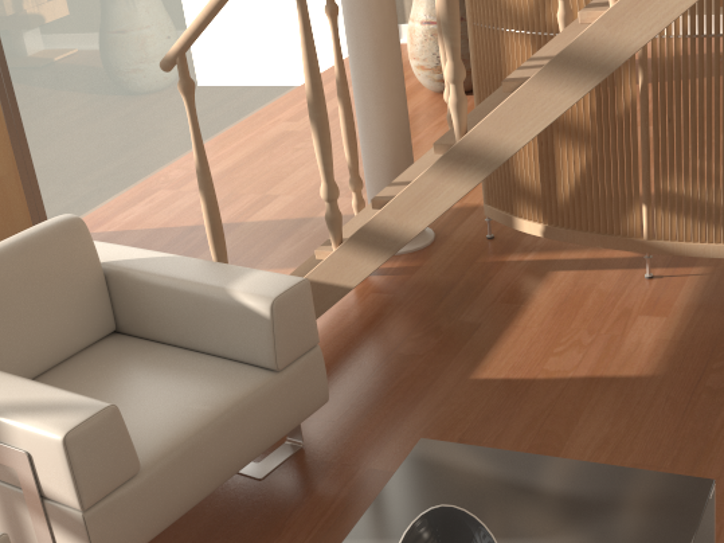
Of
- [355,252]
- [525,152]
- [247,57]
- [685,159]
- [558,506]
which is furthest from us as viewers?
[247,57]

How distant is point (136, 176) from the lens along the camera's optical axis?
19.8ft

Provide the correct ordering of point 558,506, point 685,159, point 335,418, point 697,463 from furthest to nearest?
point 685,159, point 335,418, point 697,463, point 558,506

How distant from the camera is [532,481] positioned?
266cm

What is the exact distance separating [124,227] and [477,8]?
201cm

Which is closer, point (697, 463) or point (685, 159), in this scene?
point (697, 463)

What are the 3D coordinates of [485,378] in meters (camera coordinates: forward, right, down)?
(3.73, 0.39, 0.34)

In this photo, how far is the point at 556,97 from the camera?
294 cm

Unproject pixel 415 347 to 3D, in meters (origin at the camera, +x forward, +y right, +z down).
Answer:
(3.99, 0.18, 0.25)

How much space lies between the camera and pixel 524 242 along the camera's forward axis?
15.4 feet

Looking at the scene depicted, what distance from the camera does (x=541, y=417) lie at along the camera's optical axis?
137 inches

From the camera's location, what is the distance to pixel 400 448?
135 inches

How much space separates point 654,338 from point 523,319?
0.46m

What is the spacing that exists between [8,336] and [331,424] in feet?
3.26

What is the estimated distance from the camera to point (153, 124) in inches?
241

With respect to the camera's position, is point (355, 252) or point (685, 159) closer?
point (355, 252)

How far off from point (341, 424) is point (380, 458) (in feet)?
0.81

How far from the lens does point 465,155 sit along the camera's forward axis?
10.2 ft

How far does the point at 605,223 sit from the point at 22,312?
209 centimetres

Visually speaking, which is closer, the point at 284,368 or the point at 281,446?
the point at 284,368

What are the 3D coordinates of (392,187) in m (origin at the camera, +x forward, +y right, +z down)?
(3.46, 0.09, -0.24)

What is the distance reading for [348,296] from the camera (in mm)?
4440

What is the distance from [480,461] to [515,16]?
6.47 ft
